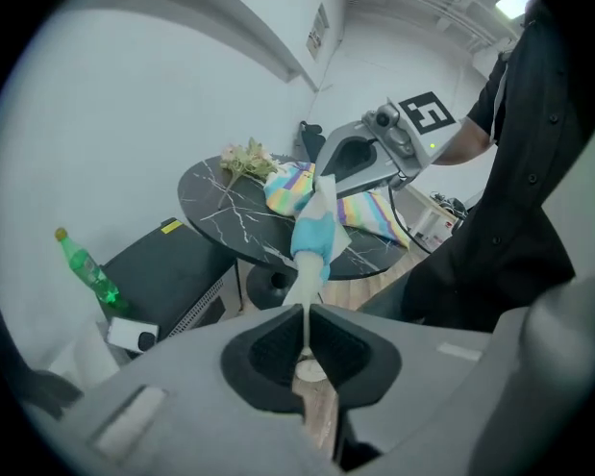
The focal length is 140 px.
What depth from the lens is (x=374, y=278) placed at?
1.270 m

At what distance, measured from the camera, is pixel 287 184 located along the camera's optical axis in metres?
0.428

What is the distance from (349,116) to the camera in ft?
5.071

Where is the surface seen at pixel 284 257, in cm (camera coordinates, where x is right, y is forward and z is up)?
(-2.1, 22.3, -3.0)

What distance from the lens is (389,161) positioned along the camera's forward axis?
0.144 metres

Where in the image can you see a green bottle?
(84, 265)

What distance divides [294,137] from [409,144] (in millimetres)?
1915

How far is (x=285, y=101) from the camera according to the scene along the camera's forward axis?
1115mm

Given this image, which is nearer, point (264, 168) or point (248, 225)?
point (248, 225)

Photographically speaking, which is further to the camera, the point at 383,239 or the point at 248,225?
the point at 383,239

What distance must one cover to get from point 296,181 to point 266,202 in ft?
0.660

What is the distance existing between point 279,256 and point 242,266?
2.887ft

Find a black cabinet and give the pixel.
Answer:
(165,270)

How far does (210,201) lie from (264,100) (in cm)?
121.7

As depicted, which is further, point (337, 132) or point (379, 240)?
point (379, 240)

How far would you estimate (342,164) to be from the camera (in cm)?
18.9

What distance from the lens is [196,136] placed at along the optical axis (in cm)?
59.3

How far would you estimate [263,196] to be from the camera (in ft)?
1.151

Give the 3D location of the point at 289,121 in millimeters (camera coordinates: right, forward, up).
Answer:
(-96, 1364, 1304)
